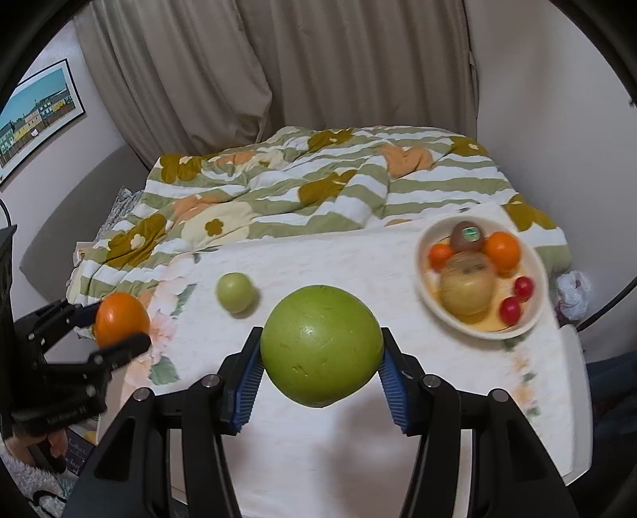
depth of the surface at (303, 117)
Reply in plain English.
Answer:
That's 1197 millimetres.
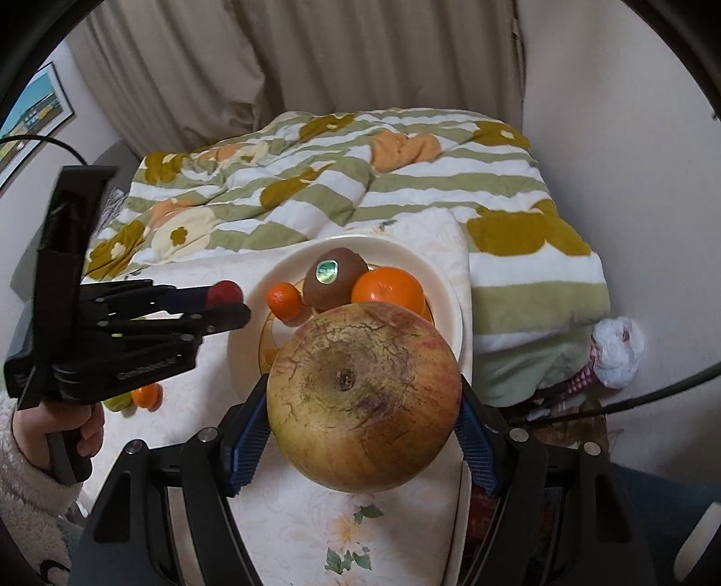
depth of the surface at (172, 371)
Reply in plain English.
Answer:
That's 111 millimetres.
